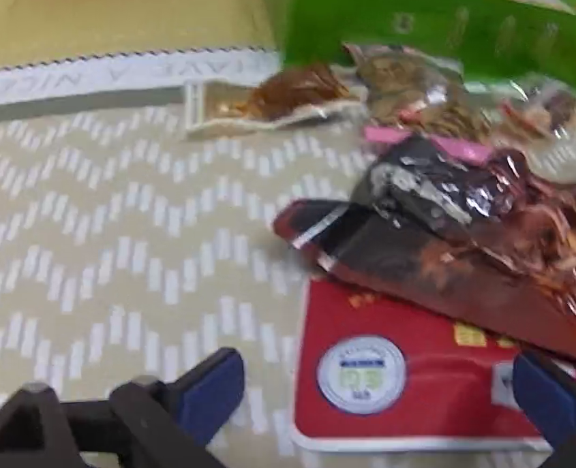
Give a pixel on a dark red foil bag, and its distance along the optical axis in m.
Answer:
(494,250), 0.177 m

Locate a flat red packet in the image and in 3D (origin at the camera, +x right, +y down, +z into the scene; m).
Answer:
(405,381), at (0.038, 0.049, 0.159)

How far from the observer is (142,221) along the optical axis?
21.2 cm

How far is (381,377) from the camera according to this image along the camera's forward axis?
0.529 ft

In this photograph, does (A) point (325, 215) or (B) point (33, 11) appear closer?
(A) point (325, 215)

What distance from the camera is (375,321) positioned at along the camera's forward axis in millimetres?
176

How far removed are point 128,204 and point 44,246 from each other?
0.140 ft

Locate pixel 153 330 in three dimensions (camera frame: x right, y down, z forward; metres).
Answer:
(-0.049, 0.034, 0.175)

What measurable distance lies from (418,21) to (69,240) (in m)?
0.240

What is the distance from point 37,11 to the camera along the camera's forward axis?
383mm

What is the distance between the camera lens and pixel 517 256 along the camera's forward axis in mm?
174

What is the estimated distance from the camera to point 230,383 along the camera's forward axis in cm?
13.2

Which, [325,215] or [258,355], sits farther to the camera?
[325,215]

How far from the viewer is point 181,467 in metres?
0.071

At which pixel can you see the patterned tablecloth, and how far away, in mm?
(29, 244), 198 mm

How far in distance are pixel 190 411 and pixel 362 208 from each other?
112 millimetres

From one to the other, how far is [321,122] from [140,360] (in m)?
0.166

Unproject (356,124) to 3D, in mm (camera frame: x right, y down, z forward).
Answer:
(37, -61, 278)

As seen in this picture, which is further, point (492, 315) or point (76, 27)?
point (76, 27)

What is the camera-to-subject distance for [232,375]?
13.3 cm
